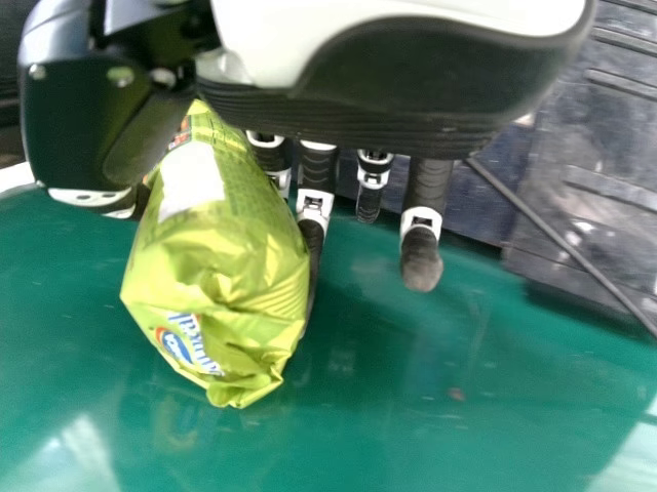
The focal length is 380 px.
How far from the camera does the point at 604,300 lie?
148mm

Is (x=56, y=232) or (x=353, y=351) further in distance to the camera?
(x=56, y=232)

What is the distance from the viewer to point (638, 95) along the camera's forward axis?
0.120 meters

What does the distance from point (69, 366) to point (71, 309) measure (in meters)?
0.033

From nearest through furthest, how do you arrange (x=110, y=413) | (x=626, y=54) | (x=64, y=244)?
(x=110, y=413) → (x=626, y=54) → (x=64, y=244)

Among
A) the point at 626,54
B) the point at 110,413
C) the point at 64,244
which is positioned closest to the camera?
the point at 110,413

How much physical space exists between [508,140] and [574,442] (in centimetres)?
13.8

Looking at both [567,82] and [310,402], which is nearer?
[310,402]

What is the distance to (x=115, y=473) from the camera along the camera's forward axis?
71 millimetres

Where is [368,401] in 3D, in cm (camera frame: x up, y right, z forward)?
(-4.7, 0.3, 10.7)

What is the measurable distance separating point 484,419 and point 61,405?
123mm

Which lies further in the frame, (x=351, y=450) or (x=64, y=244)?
(x=64, y=244)

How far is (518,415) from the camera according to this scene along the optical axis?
106 millimetres

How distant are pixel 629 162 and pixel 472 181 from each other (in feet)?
0.266

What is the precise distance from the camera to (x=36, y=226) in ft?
0.568

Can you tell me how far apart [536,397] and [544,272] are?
0.212ft

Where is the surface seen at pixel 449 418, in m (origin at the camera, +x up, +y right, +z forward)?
(-0.052, 0.027, 0.103)

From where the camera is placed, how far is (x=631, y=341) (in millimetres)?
143

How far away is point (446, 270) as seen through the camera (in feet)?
0.622

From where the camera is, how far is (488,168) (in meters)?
0.186

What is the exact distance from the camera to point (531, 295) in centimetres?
17.3

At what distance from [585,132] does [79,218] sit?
0.258 m

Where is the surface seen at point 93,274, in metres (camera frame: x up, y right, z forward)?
(-0.015, -0.114, 0.143)
